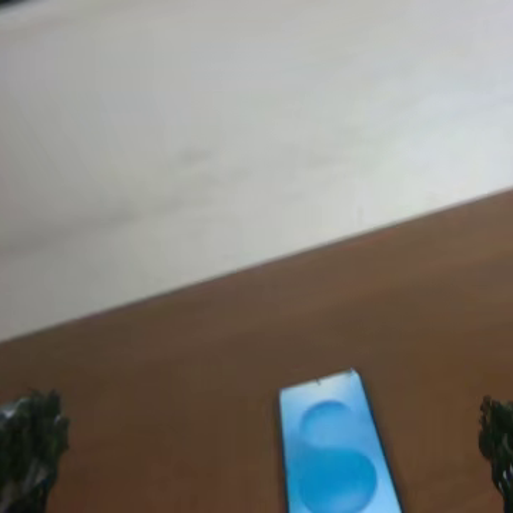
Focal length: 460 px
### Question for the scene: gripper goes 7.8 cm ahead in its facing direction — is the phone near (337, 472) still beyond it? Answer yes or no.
yes

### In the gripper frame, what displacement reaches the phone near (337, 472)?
right by 1.5 in, down by 8.4 in and forward by 6.3 in

